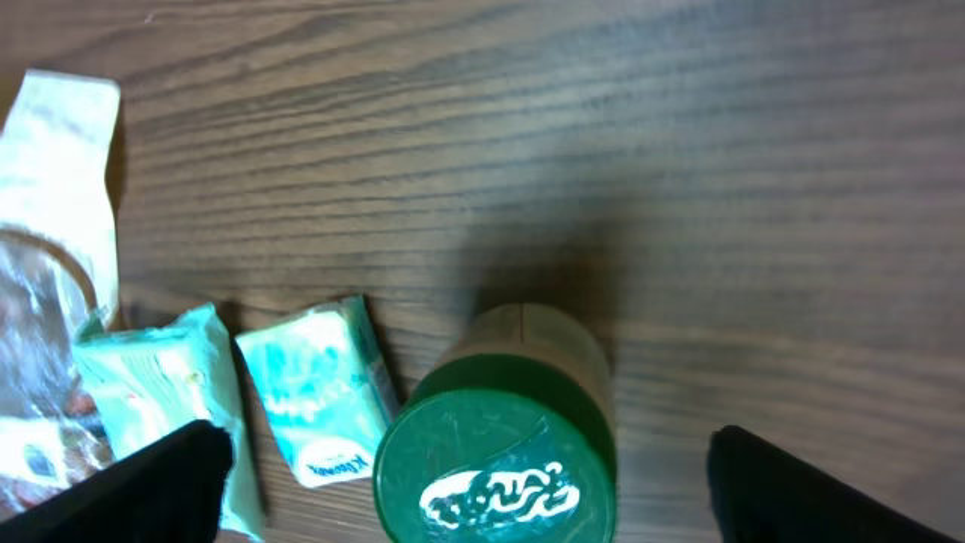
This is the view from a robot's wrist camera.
- estimated width of the teal box at (312, 356): 5.2 centimetres
- measured depth of the teal box at (312, 356): 19.6 centimetres
- the green-lidded round jar at (493, 472) z distance from camera: 12.3 centimetres
